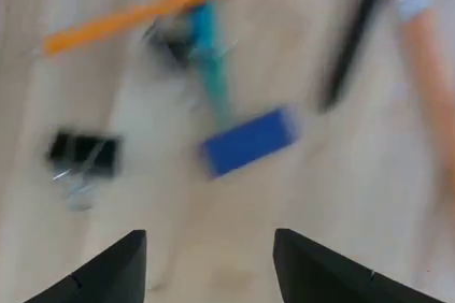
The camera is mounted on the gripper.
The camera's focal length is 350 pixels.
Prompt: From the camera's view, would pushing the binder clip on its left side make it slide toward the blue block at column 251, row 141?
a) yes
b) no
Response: a

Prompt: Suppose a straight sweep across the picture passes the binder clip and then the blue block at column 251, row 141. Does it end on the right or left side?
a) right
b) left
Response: a

